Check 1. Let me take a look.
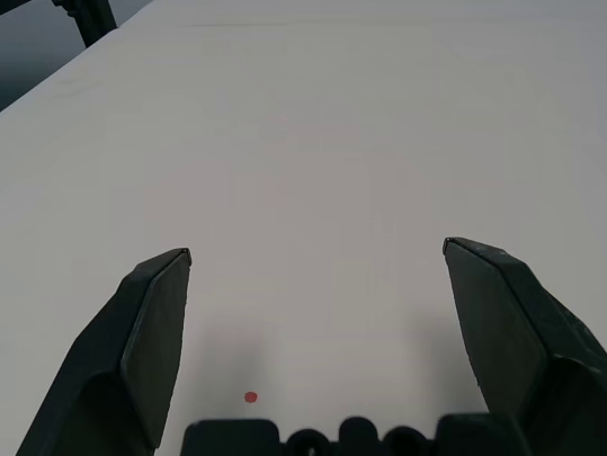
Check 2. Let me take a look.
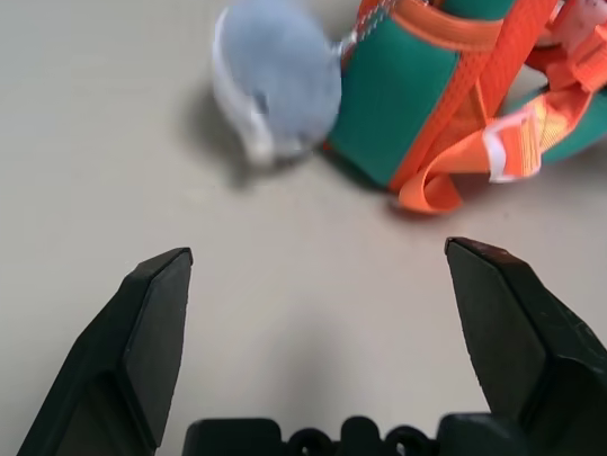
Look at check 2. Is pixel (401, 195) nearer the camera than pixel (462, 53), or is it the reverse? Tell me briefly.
Pixel (462, 53) is closer to the camera.

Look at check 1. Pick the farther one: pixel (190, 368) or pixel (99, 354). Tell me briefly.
It's pixel (190, 368).

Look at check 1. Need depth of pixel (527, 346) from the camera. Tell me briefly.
It's roughly 8 cm from the lens.

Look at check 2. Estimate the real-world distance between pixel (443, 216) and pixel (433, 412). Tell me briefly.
That's roughly 13 cm.

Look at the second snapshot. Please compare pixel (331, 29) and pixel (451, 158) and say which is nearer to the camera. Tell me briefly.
The closer one is pixel (451, 158).

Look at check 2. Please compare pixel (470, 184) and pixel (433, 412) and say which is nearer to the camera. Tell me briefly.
Pixel (433, 412), I think.

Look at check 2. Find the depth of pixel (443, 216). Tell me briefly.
Roughly 29 cm.

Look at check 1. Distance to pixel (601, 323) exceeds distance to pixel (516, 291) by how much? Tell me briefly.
Looks like 8 cm.

